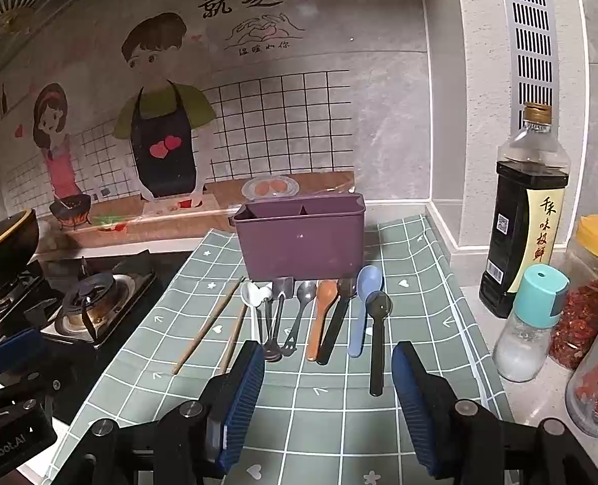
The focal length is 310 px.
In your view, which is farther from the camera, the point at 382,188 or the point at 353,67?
the point at 382,188

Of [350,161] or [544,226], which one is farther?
[350,161]

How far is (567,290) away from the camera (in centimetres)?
19.7

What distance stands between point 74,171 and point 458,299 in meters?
0.912

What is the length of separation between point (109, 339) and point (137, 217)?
391mm

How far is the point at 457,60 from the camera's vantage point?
0.317m

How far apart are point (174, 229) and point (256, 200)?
274mm

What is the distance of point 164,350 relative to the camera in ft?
1.201

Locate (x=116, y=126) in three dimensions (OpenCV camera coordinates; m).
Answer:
(-0.424, -0.273, 0.599)

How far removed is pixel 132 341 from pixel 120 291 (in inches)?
6.62

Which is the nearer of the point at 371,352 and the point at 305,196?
the point at 371,352

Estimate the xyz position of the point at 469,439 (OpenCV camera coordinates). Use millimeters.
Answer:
(40, 47, 56)

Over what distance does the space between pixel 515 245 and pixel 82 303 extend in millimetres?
635

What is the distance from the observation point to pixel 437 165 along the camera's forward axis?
0.503m

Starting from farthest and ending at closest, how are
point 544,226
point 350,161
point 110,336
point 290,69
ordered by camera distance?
point 350,161 > point 290,69 > point 110,336 > point 544,226

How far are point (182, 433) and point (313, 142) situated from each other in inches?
21.70

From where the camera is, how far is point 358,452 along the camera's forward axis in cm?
21.8

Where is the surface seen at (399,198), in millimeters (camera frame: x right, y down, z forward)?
(192, -88, 581)

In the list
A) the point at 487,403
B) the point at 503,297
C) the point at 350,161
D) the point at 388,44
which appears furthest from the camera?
the point at 350,161

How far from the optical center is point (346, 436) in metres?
0.235

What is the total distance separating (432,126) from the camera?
0.505 m

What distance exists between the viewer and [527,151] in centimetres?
25.2

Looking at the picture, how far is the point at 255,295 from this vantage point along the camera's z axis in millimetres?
455
